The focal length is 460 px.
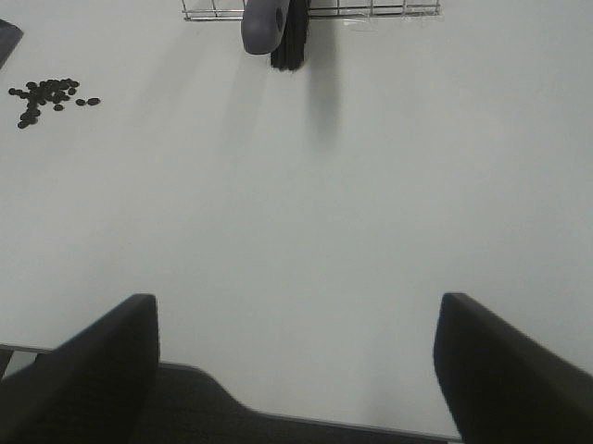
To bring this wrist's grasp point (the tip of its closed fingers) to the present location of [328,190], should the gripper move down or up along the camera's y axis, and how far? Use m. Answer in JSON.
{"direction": "up", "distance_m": 0.045}

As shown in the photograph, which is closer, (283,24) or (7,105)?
(283,24)

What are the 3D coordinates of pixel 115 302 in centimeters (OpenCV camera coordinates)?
(-14.4, 7.7, 37.1)

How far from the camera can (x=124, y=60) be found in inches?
20.90

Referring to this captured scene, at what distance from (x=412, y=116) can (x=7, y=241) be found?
1.266 ft

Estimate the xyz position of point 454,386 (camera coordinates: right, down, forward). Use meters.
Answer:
(0.037, 0.042, 0.110)

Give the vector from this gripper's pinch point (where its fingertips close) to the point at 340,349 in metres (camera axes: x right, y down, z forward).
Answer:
(0.031, 0.072, 0.214)

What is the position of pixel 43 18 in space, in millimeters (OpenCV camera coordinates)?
(-320, -237, 589)

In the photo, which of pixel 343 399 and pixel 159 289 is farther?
pixel 159 289

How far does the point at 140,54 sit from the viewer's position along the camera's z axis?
0.535 m

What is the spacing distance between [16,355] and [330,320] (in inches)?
9.50

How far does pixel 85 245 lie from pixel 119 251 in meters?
0.032

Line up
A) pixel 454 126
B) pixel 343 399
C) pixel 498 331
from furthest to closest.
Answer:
1. pixel 454 126
2. pixel 343 399
3. pixel 498 331

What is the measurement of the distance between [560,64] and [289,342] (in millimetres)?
381

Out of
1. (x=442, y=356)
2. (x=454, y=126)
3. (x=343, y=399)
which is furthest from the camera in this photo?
(x=454, y=126)

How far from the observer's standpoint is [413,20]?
20.63 inches

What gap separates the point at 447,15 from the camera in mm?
523

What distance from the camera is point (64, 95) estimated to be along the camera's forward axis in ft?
1.658

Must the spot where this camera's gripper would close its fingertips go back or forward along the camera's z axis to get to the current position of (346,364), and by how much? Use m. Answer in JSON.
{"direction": "forward", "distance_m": 0.208}

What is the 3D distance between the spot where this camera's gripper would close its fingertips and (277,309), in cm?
24.0

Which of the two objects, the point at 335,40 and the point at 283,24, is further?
the point at 335,40

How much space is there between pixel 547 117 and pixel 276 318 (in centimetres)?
30.7

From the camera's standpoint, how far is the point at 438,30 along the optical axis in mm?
511

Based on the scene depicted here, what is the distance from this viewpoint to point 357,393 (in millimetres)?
318

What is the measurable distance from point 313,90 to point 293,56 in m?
0.049

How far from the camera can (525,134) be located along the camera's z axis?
0.422m

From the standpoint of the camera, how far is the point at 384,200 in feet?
1.307
